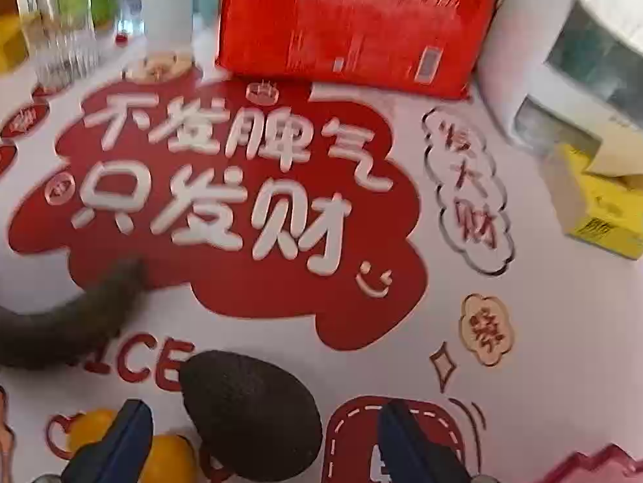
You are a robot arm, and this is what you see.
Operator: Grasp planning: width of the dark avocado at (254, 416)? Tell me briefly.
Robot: 0.058m, roughly.
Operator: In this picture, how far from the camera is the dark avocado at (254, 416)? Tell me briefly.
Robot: I'd say 0.175m.
